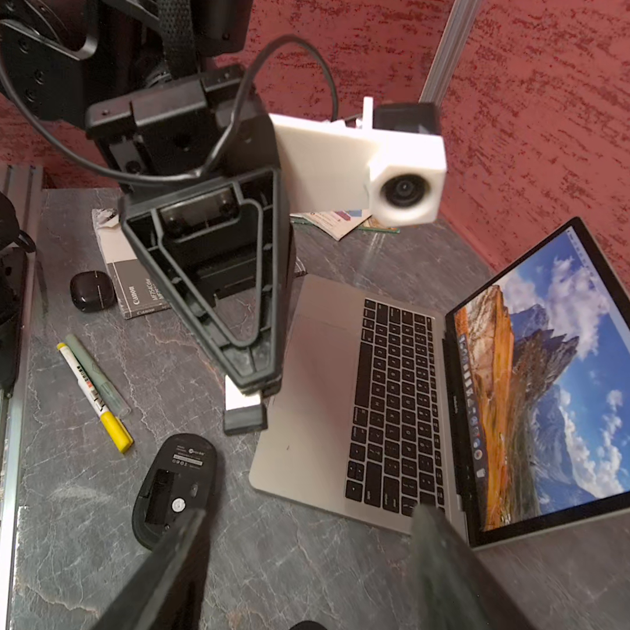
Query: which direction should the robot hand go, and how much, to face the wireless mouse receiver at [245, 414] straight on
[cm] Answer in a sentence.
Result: In the plane normal to the approach direction, the tool must move to align with the wireless mouse receiver at [245, 414] by 2.0 cm to the left and 0.1 cm up.
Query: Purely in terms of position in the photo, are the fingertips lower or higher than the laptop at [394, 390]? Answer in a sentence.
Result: The fingertips are lower in the photo.
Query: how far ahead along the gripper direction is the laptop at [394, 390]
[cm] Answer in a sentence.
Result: Measured along the approach axis, the fingertips are short of the laptop at [394, 390] by 32.1 cm.
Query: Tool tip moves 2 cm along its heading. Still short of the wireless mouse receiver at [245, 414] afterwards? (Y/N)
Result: Y
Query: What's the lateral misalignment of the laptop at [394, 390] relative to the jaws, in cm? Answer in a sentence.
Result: The lateral move that lines the hand up with the laptop at [394, 390] is 10.5 cm to the right.
